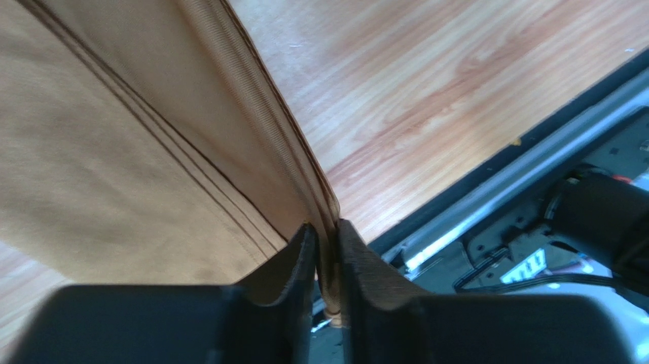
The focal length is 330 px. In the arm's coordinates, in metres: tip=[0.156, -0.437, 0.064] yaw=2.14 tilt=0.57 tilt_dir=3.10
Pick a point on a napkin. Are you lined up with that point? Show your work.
Napkin: at (115, 151)
Spot straight below the gripper: (297, 182)
Gap right in the image ≈ -0.089 m
Gap up in the image ≈ 0.028 m
Image right, in the arm's axes = (cos(yaw), sin(yaw)) = (cos(2.14), sin(2.14)) = (-0.539, 0.842)
Image up, in the arm's axes = (-sin(yaw), cos(yaw)) = (-0.842, -0.539)
Move = gap right · image right + gap up · image up = -0.089 · (-0.539, 0.842) + 0.028 · (-0.842, -0.539) = (0.024, -0.090) m
Target = tip + move = (0.156, -0.437) + (0.024, -0.090) = (0.180, -0.527) m
Distance to move = √(0.024² + (-0.090)²) = 0.093 m
Lined up (within 0.02 m)? 0.093 ≥ 0.02, so no
